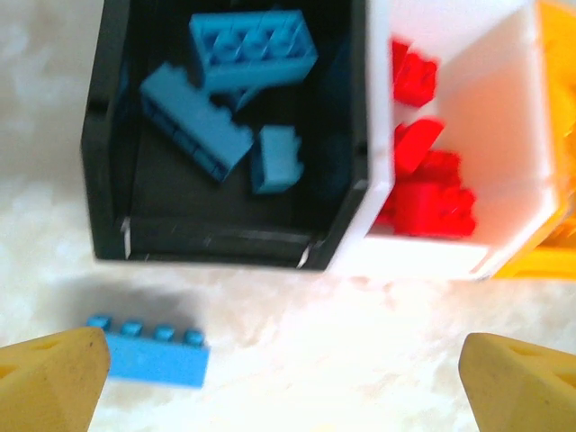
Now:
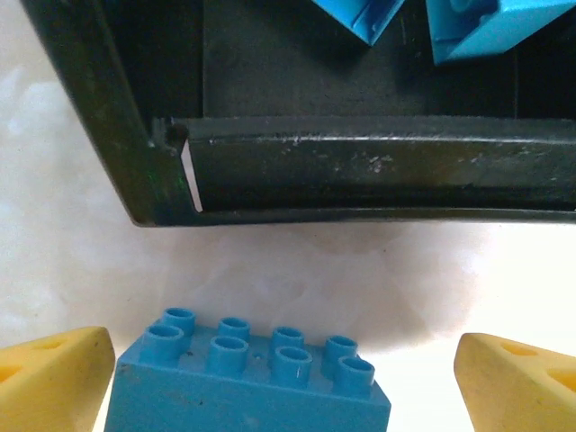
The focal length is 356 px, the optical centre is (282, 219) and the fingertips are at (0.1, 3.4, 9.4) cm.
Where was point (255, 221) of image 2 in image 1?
[154, 260]
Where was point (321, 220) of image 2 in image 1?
[185, 260]
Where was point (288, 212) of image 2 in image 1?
[171, 257]
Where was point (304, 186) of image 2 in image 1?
[177, 246]
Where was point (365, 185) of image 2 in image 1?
[204, 248]
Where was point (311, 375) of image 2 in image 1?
[174, 340]
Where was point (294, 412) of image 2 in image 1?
[162, 354]
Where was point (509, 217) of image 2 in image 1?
[269, 266]
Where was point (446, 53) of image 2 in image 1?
[256, 190]
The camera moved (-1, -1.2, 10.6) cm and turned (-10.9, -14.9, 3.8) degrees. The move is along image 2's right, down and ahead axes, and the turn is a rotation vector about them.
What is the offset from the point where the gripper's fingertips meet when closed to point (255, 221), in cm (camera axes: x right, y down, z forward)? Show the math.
In image 1: (154, 260)
Lens distortion: small
With the camera's turn undone = (154, 260) rotated by (10.9, 14.9, -3.8) degrees = (253, 196)
Shift in y = 196 - 221 = -25 px
Pixels from centre = 196 - 219 = -23 px
Depth = (focal length * move down - pixels from centre * move ahead) / shift = (356 * (-1.2) - (-23) * 10.6) / (-25) = (-427.2 - (-243.8)) / (-25) = -183.4 / (-25) = 7.3 cm
Right of the camera = (x - centre x) * depth / focal length = (255 - 282) * 7.3 / 356 = -0.6 cm
Down from the camera = (y - centre y) * depth / focal length = (221 - 219) * 7.3 / 356 = 0.0 cm
From the fingertips = (right, down, depth) - fingertips = (-0.6, 0.0, 7.3) - (0.1, 3.4, 9.4) = (-0.7, -3.4, -2.1) cm
Would closing now pinch that exact spot? no
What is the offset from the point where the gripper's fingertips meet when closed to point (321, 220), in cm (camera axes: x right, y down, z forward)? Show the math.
In image 1: (185, 260)
Lens distortion: small
With the camera's turn undone = (185, 260) rotated by (10.9, 14.9, -3.8) degrees = (281, 195)
Shift in x = 281 - 321 = -40 px
Pixels from centre = 281 - 282 = -1 px
Depth = (focal length * move right - pixels from centre * move ahead) / shift = (356 * (-1) - (-1) * 10.6) / (-40) = (-356 - (-10.6)) / (-40) = -345.4 / (-40) = 8.6 cm
Right of the camera = (x - centre x) * depth / focal length = (321 - 282) * 8.6 / 356 = 0.9 cm
Down from the camera = (y - centre y) * depth / focal length = (220 - 219) * 8.6 / 356 = 0.0 cm
From the fingertips = (right, down, depth) - fingertips = (0.9, 0.0, 8.6) - (0.1, 3.4, 9.4) = (0.8, -3.4, -0.8) cm
Would closing now pinch that exact spot? no
